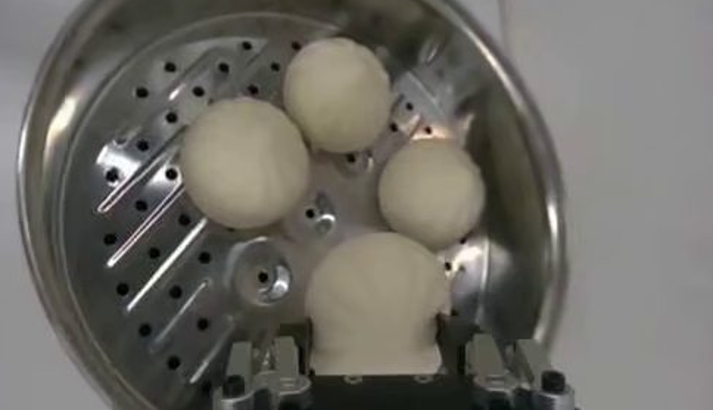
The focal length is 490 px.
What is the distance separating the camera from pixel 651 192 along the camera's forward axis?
463 millimetres

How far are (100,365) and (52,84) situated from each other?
0.387 ft

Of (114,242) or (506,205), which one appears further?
(506,205)

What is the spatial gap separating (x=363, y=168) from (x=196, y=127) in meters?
0.12

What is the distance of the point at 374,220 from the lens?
1.079 ft

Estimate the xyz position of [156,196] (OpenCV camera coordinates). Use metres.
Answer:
(-0.113, -0.004, 0.276)

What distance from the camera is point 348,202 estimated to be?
1.068 feet

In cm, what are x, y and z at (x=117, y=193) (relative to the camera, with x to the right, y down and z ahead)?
(-13.2, -0.6, 26.8)

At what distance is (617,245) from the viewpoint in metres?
0.48

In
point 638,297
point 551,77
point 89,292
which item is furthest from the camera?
point 551,77

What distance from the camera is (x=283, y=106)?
12.80 inches

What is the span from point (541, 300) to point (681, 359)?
227 millimetres

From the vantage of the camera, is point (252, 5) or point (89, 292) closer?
point (89, 292)

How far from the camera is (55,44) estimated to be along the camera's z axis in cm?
20.6

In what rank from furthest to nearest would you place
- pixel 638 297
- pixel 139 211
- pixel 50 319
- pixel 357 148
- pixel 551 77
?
pixel 551 77 > pixel 638 297 > pixel 357 148 > pixel 139 211 > pixel 50 319

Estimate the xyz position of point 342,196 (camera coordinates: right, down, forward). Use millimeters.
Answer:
(-9, -5, 325)

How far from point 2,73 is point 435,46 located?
13.96 inches

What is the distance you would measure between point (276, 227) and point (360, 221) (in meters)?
0.06

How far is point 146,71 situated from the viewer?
294 millimetres

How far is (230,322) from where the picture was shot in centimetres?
27.4

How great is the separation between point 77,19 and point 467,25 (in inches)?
8.88

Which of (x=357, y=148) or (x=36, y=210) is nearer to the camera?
(x=36, y=210)

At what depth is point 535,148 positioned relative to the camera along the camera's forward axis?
31.9cm
